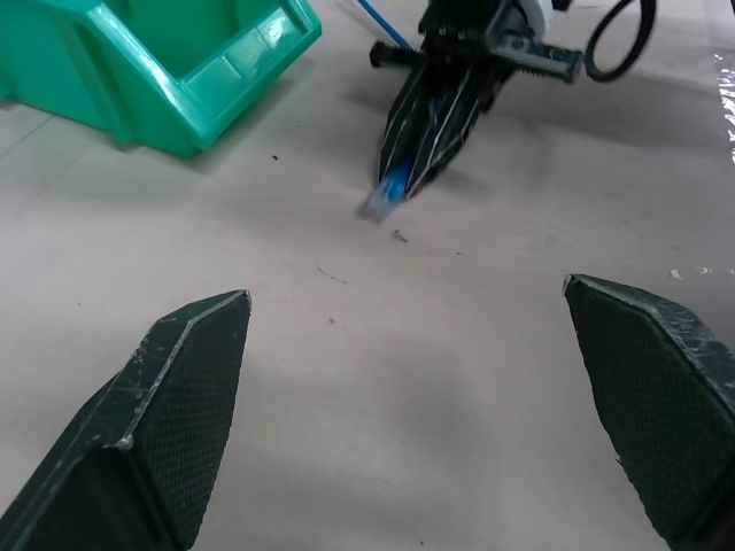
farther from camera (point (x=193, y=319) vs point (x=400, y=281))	point (x=400, y=281)
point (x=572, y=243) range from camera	19.4 cm
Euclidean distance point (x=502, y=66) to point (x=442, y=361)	14.8 cm
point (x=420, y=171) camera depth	20.8 cm
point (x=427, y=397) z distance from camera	14.9 cm
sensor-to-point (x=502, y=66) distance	21.6 cm
